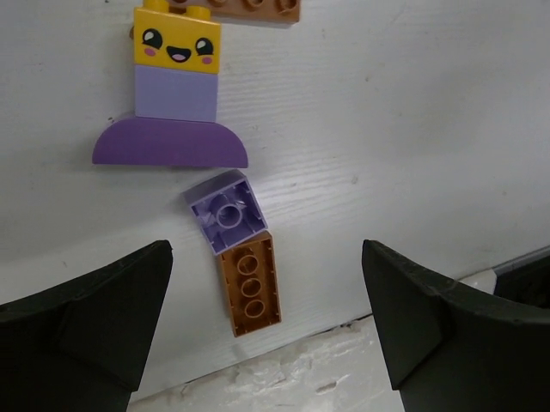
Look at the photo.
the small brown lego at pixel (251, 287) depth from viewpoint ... 21 cm
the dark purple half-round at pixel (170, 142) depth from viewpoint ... 14 cm
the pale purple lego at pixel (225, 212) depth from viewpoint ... 17 cm
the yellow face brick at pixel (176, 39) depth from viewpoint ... 13 cm
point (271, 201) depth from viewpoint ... 20 cm
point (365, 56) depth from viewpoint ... 19 cm
